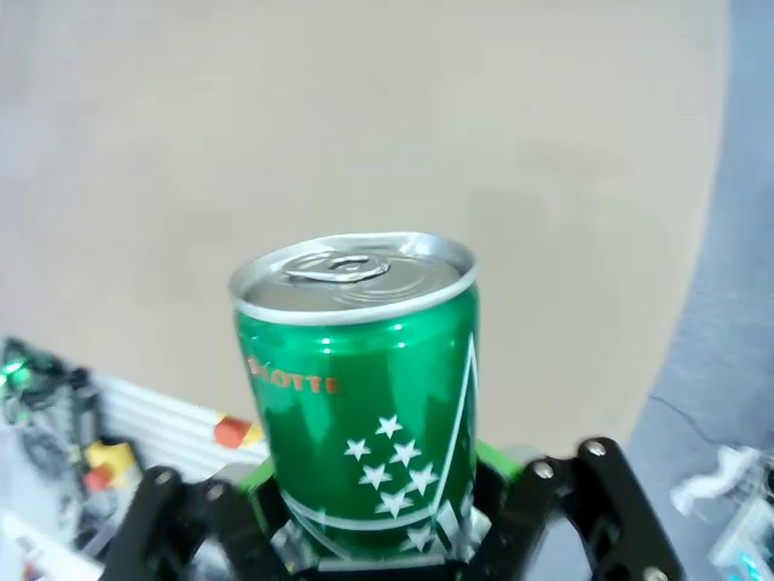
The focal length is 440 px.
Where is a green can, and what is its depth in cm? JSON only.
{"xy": [358, 323], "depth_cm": 8.0}
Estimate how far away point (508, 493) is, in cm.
9.3
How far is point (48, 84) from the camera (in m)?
0.333
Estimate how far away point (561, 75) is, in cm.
28.7
